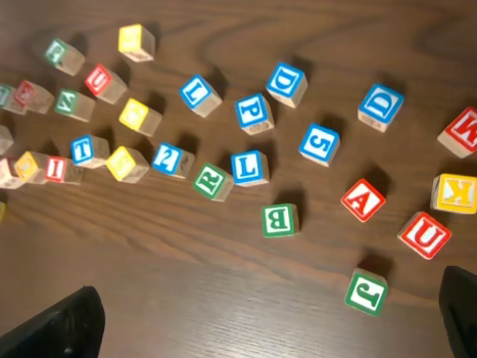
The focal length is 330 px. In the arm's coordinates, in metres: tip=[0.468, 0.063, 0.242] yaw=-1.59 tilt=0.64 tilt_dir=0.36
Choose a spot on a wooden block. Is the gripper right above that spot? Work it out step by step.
Wooden block: pixel (287, 85)
Spot straight below the gripper: (327, 255)
Offset right in the image ~ -0.032 m
Offset up in the image ~ 0.167 m
Image right, in the arm's axes = (cos(yaw), sin(yaw)) = (cos(-1.59), sin(-1.59)) = (-0.019, -1.000)
Image up, in the arm's axes = (-sin(yaw), cos(yaw)) = (1.000, -0.019)
Move = offset right * image right + offset up * image up = -0.032 * (-0.019, -1.000) + 0.167 * (1.000, -0.019) = (0.168, 0.029) m
Target = tip + move = (0.468, 0.063) + (0.168, 0.029) = (0.636, 0.092) m
Length of the move = sqrt(0.168**2 + 0.029**2) = 0.170 m
Lined up (within 0.02 m)? 0.170 >= 0.02, so no
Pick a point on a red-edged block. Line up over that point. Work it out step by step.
Red-edged block: pixel (362, 199)
Spot straight below the gripper: (327, 255)
Offset right in the image ~ 0.034 m
Offset up in the image ~ 0.052 m
Image right, in the arm's axes = (cos(yaw), sin(yaw)) = (cos(-1.59), sin(-1.59)) = (-0.019, -1.000)
Image up, in the arm's axes = (-sin(yaw), cos(yaw)) = (1.000, -0.019)
Move = offset right * image right + offset up * image up = 0.034 * (-0.019, -1.000) + 0.052 * (1.000, -0.019) = (0.051, -0.035) m
Target = tip + move = (0.468, 0.063) + (0.051, -0.035) = (0.519, 0.028) m
Length of the move = sqrt(0.051**2 + (-0.035)**2) = 0.062 m
Already lined up (within 0.02 m)? 0.062 >= 0.02, so no
